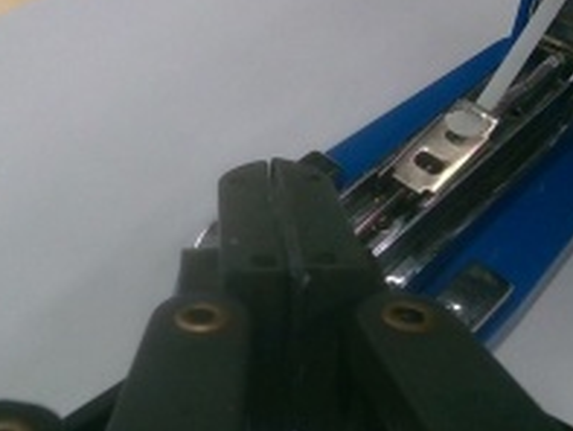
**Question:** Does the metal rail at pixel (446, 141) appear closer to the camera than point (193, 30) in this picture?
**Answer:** yes

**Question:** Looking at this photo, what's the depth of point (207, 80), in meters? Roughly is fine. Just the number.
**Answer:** 0.19

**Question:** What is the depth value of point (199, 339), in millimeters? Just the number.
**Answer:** 68

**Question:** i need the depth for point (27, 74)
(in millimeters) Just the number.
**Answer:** 189

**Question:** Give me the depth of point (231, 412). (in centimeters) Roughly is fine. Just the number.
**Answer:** 6

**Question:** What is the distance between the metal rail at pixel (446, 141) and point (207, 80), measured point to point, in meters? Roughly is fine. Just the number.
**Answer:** 0.08

